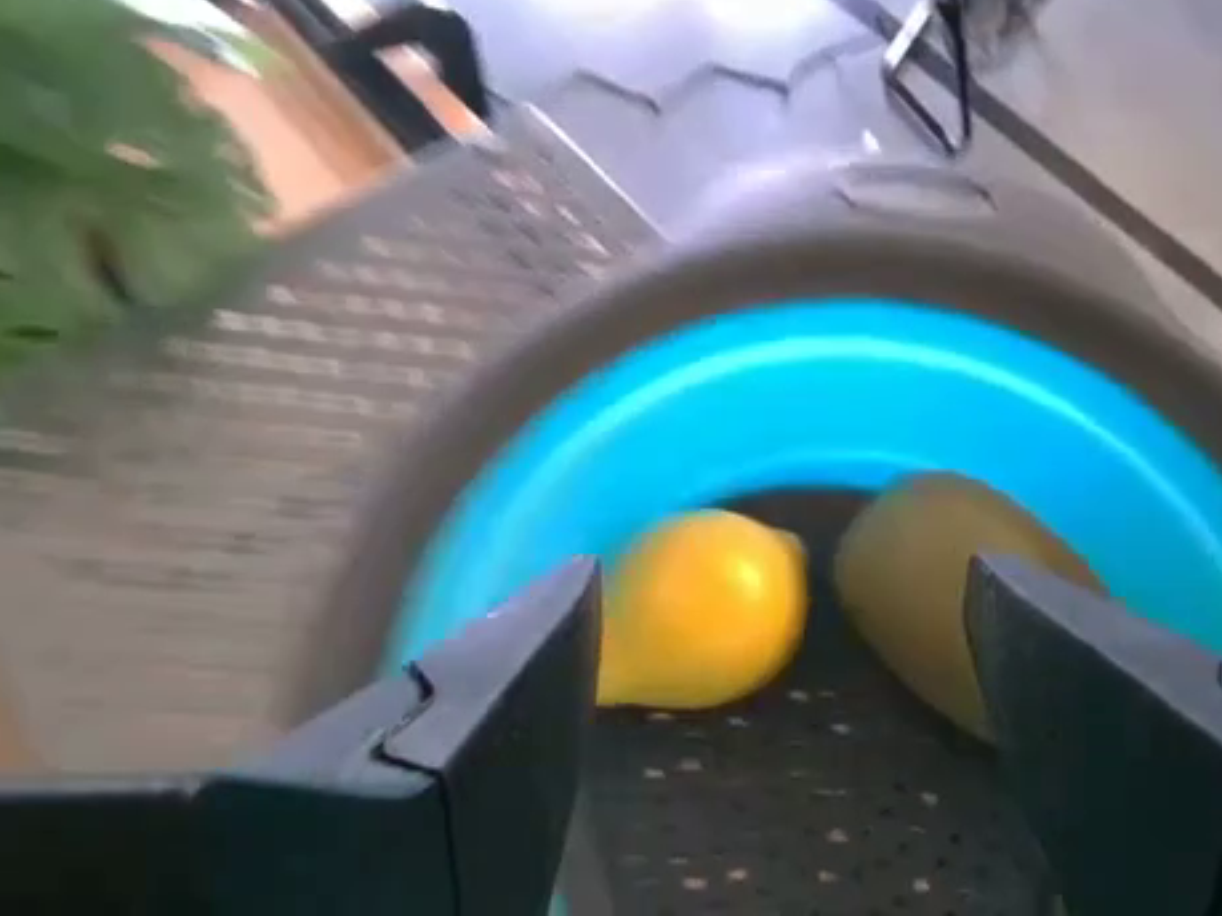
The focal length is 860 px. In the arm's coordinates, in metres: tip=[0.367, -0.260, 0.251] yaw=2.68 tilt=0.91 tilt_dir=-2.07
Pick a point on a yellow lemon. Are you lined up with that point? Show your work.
Yellow lemon: pixel (698, 605)
Where the gripper would land if lowered straight down: (740, 757)
Gap right in the picture ≈ -0.011 m
Gap up in the picture ≈ 0.025 m
Picture right, in the arm's axes = (cos(yaw), sin(yaw)) = (cos(2.68), sin(2.68)) = (-0.895, 0.445)
Picture up, in the arm's axes = (-sin(yaw), cos(yaw)) = (-0.445, -0.895)
Move = gap right * picture right + gap up * picture up = -0.011 * (-0.895, 0.445) + 0.025 * (-0.445, -0.895) = (-0.001, -0.027) m
Goal = tip + move = (0.367, -0.260) + (-0.001, -0.027) = (0.366, -0.287) m
Length of the move = sqrt((-0.001)^2 + (-0.027)^2) = 0.027 m
Lined up (within 0.02 m)? 0.027 >= 0.02, so no
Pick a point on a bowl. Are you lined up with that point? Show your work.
Bowl: pixel (861, 395)
Where the gripper would land if lowered straight down: (740, 757)
Gap right in the picture ≈ 0.027 m
Gap up in the picture ≈ 0.075 m
Picture right, in the arm's axes = (cos(yaw), sin(yaw)) = (cos(2.68), sin(2.68)) = (-0.895, 0.445)
Picture up, in the arm's axes = (-sin(yaw), cos(yaw)) = (-0.445, -0.895)
Move = gap right * picture right + gap up * picture up = 0.027 * (-0.895, 0.445) + 0.075 * (-0.445, -0.895) = (-0.058, -0.055) m
Goal = tip + move = (0.367, -0.260) + (-0.058, -0.055) = (0.309, -0.315) m
Length of the move = sqrt((-0.058)^2 + (-0.055)^2) = 0.080 m
Lined up (within 0.02 m)? 0.080 >= 0.02, so no
